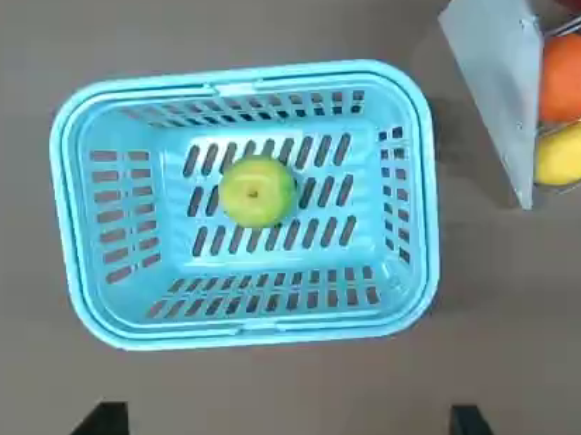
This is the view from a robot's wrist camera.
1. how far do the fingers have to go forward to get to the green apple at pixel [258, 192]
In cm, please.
about 42.0 centimetres
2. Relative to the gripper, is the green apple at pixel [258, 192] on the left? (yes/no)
yes
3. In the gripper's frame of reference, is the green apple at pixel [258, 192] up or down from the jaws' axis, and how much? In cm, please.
4.3 centimetres up
